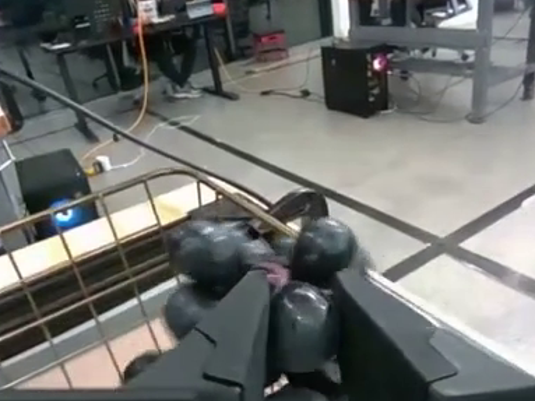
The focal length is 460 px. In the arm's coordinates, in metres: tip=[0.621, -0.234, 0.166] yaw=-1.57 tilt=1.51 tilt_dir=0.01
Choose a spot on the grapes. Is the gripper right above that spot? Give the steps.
Grapes: at (305, 330)
Where the gripper would land: (310, 292)
Offset right in the image ≈ -0.002 m
Offset up in the image ≈ -0.018 m
Image right, in the arm's axes = (cos(yaw), sin(yaw)) = (cos(-1.57), sin(-1.57)) = (0.001, -1.000)
Image up, in the arm's axes = (-sin(yaw), cos(yaw)) = (1.000, 0.001)
Move = offset right × image right + offset up × image up = -0.002 × (0.001, -1.000) + (-0.018) × (1.000, 0.001) = (-0.018, 0.002) m
Target = tip + move = (0.621, -0.234) + (-0.018, 0.002) = (0.603, -0.232) m
Distance to move = √((-0.018)² + 0.002²) = 0.018 m
Lined up (within 0.02 m)? 0.018 < 0.02, so yes
